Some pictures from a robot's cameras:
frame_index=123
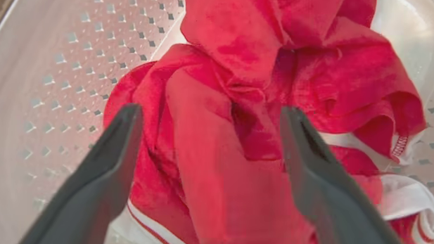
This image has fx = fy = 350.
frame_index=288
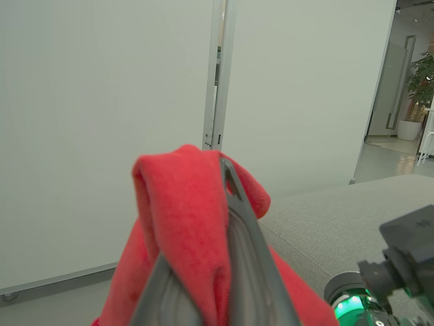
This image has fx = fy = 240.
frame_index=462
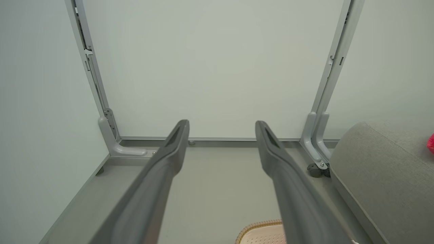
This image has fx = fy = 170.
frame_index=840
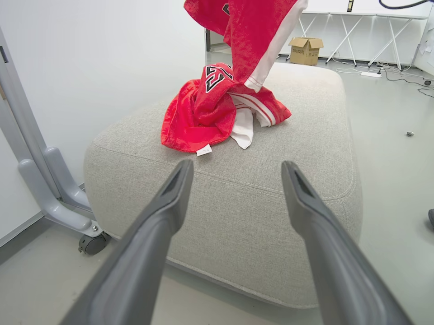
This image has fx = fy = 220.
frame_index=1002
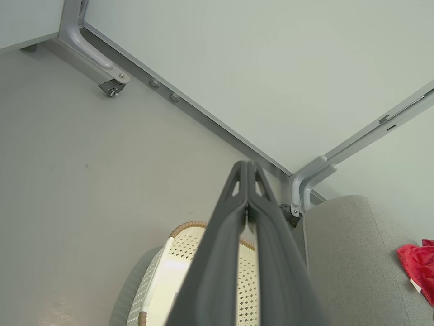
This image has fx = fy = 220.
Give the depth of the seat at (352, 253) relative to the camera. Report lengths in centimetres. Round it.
53

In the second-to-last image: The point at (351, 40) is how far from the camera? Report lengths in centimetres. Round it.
259

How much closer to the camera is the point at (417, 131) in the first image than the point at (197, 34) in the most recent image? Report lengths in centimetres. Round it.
41

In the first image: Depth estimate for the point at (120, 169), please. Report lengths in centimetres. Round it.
8

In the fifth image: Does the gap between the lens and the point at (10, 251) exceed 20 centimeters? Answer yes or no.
yes

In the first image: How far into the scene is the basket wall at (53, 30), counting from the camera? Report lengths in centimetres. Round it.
15

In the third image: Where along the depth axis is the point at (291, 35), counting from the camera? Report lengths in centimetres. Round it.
64

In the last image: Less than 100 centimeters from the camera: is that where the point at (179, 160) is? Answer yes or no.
yes

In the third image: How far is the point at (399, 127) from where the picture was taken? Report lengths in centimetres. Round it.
48

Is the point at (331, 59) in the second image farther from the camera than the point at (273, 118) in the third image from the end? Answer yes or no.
yes

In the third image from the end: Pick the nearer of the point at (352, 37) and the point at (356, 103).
point at (352, 37)

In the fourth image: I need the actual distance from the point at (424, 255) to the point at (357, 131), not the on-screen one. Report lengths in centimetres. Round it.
81

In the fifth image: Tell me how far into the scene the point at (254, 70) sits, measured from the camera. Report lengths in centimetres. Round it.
69

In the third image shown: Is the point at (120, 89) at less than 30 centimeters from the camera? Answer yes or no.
no

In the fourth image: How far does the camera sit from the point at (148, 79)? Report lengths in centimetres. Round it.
92

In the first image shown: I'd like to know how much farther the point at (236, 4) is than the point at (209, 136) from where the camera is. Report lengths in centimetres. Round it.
3

